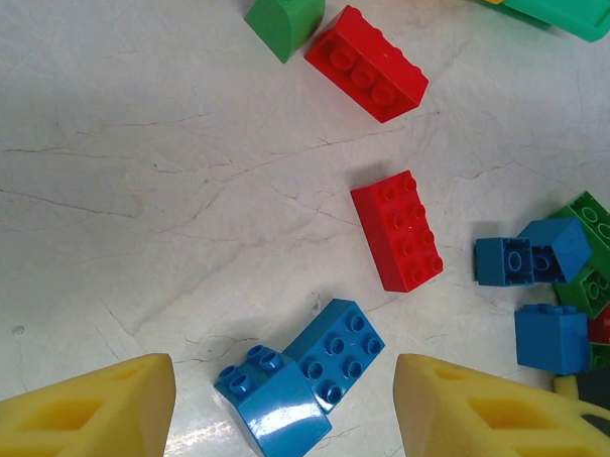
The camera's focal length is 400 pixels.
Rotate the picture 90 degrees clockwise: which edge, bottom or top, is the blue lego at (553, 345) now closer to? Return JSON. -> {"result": "bottom"}
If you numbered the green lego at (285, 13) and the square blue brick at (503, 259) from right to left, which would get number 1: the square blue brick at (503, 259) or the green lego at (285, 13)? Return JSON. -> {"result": "the square blue brick"}
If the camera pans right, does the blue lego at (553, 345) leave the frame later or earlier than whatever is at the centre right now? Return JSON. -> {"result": "later"}
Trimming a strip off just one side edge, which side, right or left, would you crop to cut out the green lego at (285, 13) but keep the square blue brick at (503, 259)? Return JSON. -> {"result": "left"}
